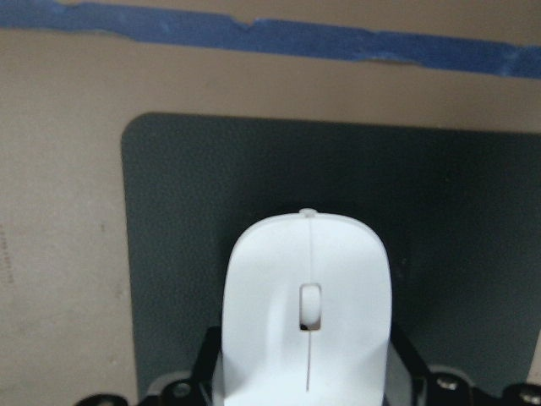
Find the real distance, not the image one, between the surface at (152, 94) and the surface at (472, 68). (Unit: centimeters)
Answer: 10.6 centimeters
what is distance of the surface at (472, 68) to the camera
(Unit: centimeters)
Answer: 13.0 centimeters
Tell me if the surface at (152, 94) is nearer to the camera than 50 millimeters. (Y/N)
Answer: N
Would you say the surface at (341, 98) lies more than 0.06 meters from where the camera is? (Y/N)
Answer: Y
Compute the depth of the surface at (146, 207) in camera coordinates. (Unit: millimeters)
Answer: 138 millimeters
